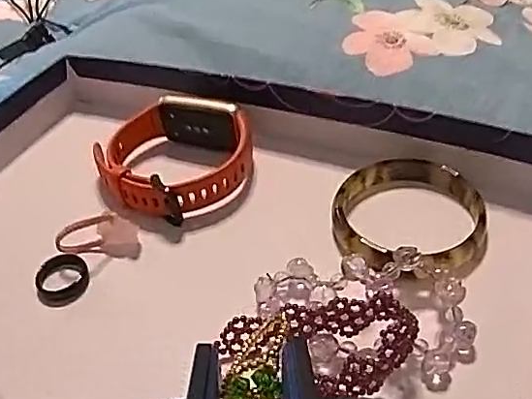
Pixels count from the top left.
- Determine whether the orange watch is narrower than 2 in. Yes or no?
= No.
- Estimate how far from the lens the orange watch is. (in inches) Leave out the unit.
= 10.8
